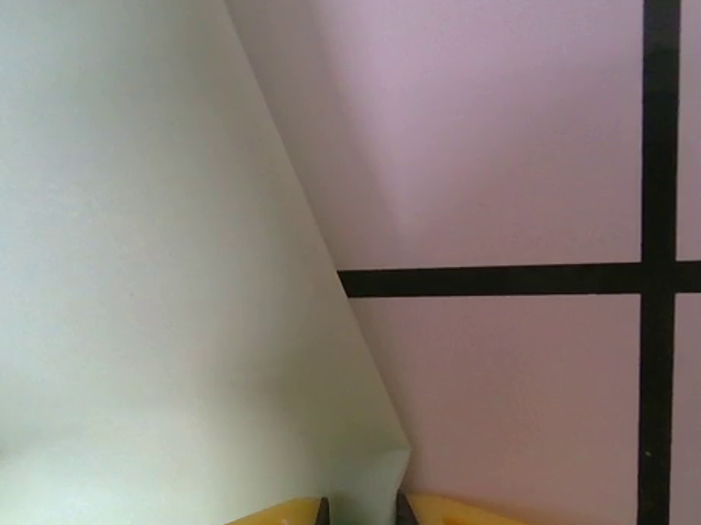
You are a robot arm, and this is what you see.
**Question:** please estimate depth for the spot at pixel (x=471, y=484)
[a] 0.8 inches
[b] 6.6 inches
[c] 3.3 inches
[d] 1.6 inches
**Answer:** c

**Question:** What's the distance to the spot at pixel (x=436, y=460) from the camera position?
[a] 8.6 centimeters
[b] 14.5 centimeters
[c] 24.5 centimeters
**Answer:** a

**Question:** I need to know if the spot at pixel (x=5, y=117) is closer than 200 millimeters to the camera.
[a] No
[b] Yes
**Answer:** b

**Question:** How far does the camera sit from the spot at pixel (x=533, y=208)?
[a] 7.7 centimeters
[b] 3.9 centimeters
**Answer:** a

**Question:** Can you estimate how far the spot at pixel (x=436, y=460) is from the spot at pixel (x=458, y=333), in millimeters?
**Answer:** 20 millimeters

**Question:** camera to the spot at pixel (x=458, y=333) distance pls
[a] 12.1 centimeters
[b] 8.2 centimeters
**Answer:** b

